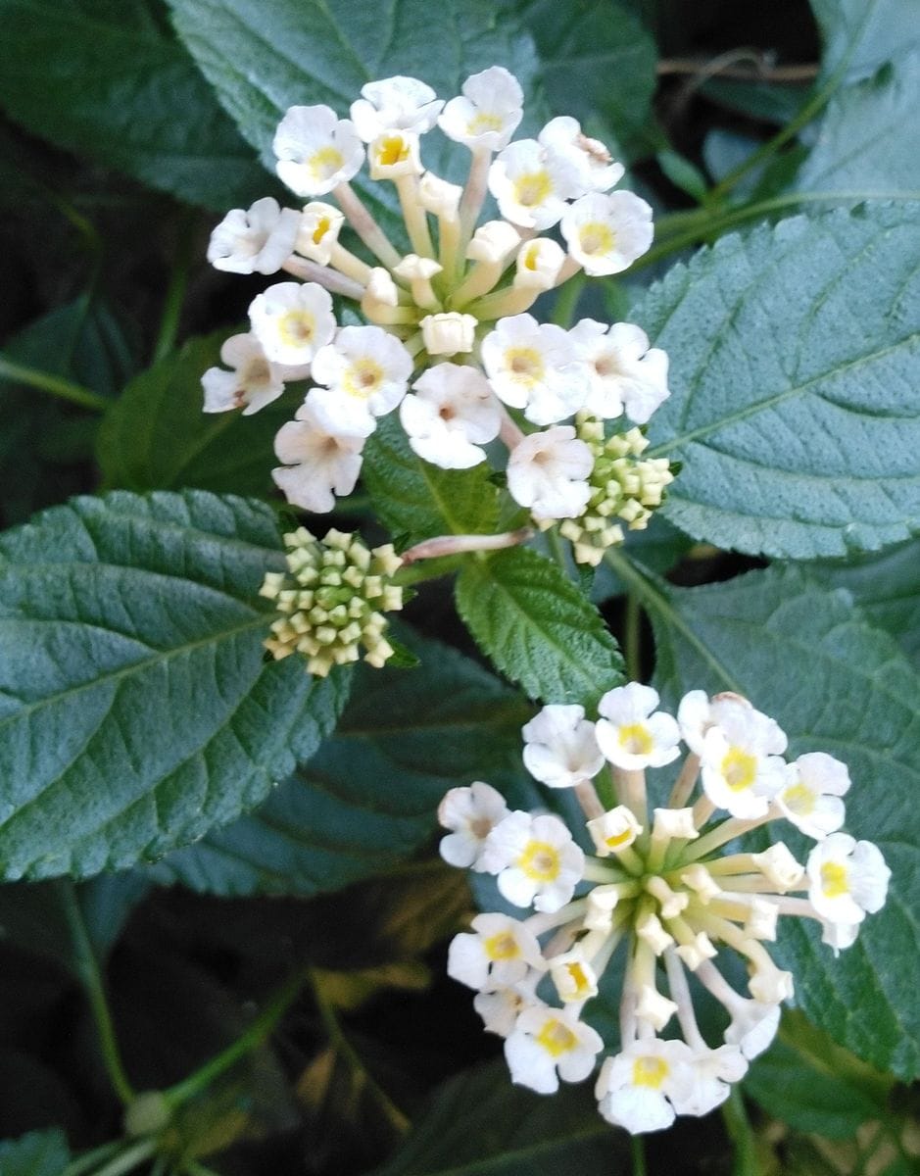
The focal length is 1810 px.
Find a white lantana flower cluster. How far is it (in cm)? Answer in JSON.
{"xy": [447, 306], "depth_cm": 12.8}
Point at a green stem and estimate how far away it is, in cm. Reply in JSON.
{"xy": [95, 992], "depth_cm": 18.8}
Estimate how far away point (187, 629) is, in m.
0.135
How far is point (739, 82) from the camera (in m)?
0.198
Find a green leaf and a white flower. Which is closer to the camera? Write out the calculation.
Green leaf: at (366, 782), depth ~ 16.1 cm
White flower: at (743, 759), depth ~ 12.2 cm
Compare the depths: 12.2 < 16.1
Closer to the camera: white flower
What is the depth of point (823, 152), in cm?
17.1
